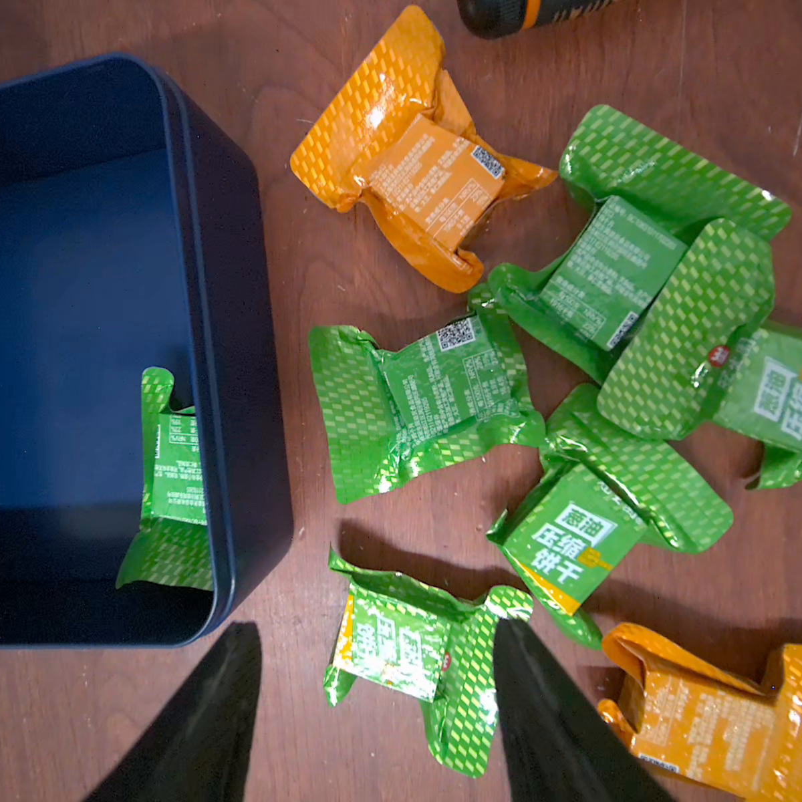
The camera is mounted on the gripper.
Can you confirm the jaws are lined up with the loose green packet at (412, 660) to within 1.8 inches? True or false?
false
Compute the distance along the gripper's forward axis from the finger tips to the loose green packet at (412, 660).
around 0.049 meters
